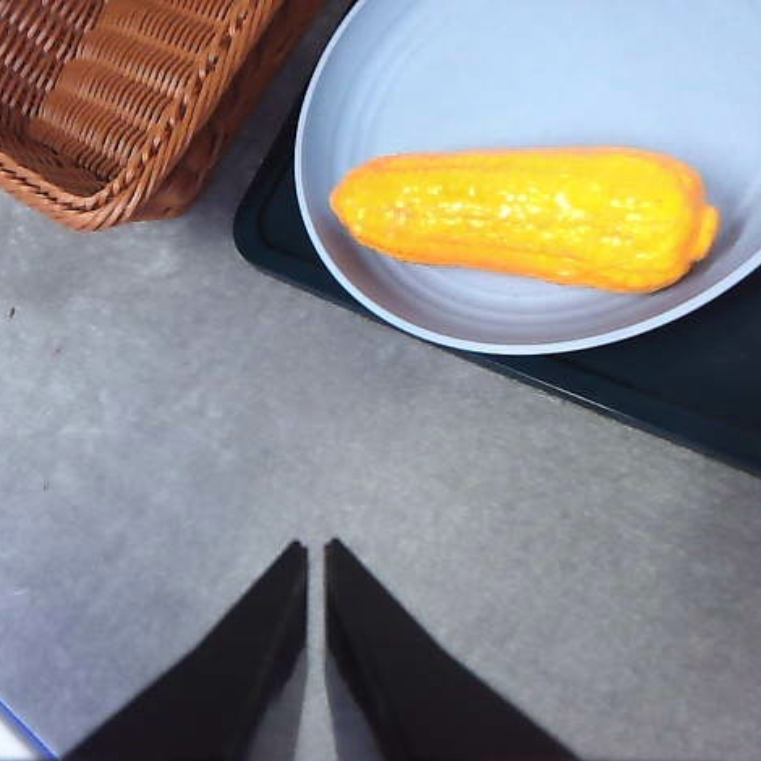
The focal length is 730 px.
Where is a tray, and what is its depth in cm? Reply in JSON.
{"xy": [721, 413], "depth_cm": 24.0}
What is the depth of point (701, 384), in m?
0.245
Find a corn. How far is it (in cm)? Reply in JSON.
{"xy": [527, 216], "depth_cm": 24.4}
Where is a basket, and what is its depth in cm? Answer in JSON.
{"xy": [91, 97], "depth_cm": 40.3}
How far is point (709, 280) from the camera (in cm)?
23.2
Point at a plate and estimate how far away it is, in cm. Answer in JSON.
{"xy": [510, 332], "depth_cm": 26.3}
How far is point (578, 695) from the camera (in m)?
0.236
